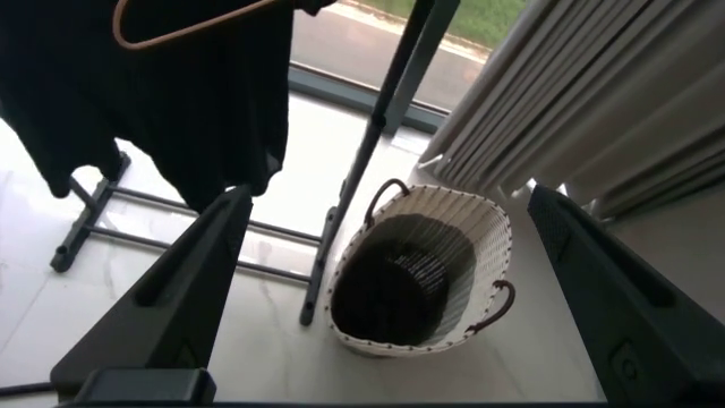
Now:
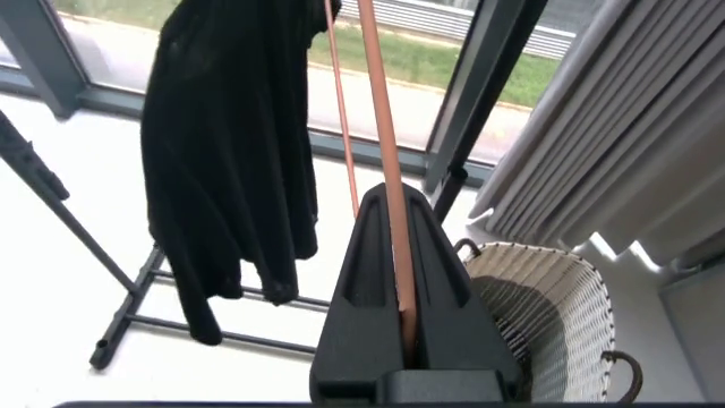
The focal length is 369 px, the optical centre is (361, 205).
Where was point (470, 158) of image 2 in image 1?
[431, 105]
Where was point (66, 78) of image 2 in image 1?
out of view
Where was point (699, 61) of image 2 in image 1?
[625, 36]
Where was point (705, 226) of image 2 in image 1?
[619, 187]
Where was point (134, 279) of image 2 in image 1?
[91, 193]
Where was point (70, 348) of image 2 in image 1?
[30, 252]
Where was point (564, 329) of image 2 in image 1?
[476, 263]
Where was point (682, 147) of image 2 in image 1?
[606, 115]
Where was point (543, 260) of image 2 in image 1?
[465, 203]
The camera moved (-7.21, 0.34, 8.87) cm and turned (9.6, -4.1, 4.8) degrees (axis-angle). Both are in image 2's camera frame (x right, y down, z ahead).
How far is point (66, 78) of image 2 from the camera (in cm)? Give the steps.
In image 1: out of view, so can't triangulate
Estimated depth ≈ 136.9 cm
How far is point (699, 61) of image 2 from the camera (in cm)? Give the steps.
In image 1: (625, 36)
Lens distortion: small
Without the rotation = (625, 36) rotated by (-9.6, 4.1, -4.8) degrees = (635, 78)
Parallax in x = 635 − 699 = -64 px
Pixels from centre = 635 − 361 = 274 px
Depth = (focal length × move right − pixels from centre × move ahead) / parallax = (369 × (-7.21) − 274 × 8.87) / (-64) = (-2660.49 − 2430.38) / (-64) = -5090.87 / (-64) = 79.5 cm
